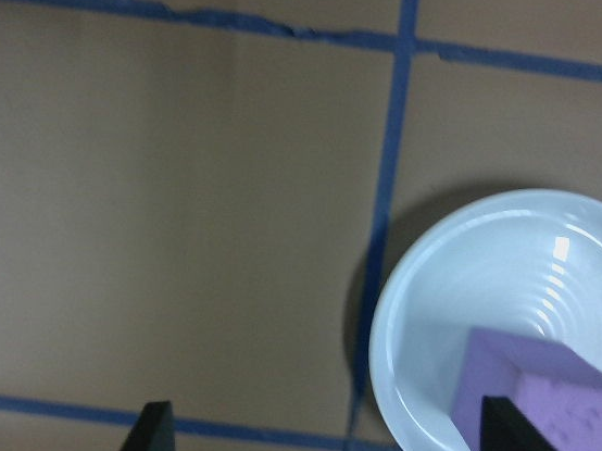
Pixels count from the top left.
distance camera the pale blue plate seen at x=446, y=293
(in cm)
Answer: 33.4
distance camera the purple block seen at x=546, y=393
(in cm)
Answer: 28.0
distance camera the spot at pixel x=264, y=367
(in cm)
Answer: 33.7
